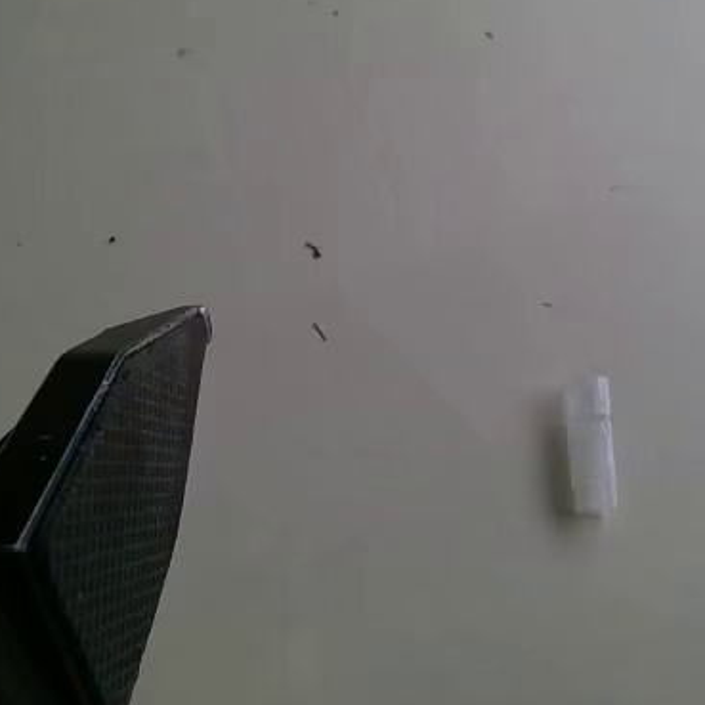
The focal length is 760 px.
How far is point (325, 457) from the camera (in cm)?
16.5
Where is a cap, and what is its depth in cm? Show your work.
Location: (585, 446)
Endpoints: (584, 381), (593, 514)
Span in pixels = sqrt((593 - 584)^2 + (514 - 381)^2) = 133 px
Actual span: about 3.2 cm
Distance from the camera = focal length * actual span / span in pixels = 760 * 3.2 / 133 = 18.3 cm
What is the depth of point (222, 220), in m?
0.19
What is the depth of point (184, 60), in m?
0.22
